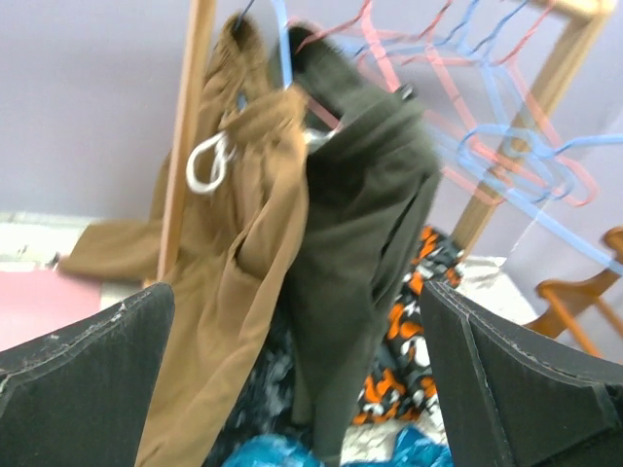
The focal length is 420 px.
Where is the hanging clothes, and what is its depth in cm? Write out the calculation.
Pixel: (295, 293)
Opposite edges: (351, 421), (368, 82)
Size in the image = sqrt((368 - 351)^2 + (421 - 82)^2) = 339 px
Real size ≈ 41.5 cm
Distance from the camera = focal length * real size / size in the image = 420 * 41.5 / 339 = 51.4 cm
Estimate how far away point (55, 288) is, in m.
0.625
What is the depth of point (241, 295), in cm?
39.5
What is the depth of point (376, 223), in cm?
40.1
